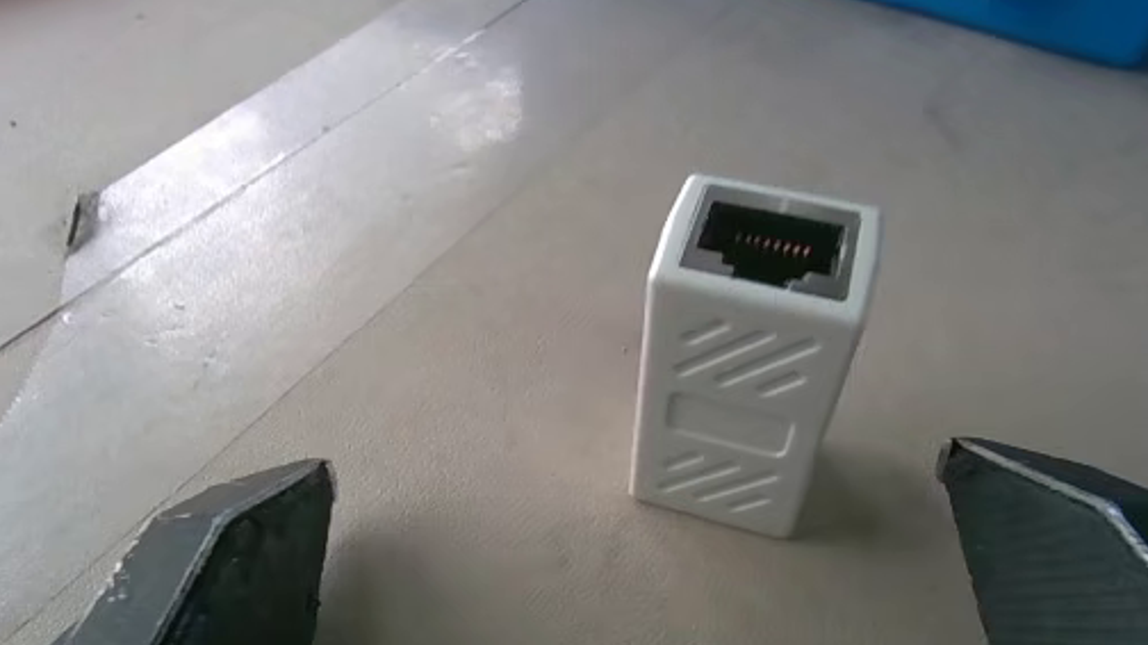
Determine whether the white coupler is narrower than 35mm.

yep

